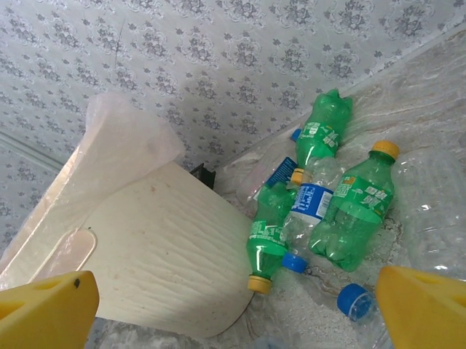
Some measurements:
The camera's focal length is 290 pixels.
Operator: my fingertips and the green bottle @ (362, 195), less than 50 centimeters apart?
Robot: yes
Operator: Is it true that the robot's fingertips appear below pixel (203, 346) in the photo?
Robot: no
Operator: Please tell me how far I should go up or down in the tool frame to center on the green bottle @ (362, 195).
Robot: down by 8.2 centimeters
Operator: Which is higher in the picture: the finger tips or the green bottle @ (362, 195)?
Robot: the green bottle @ (362, 195)
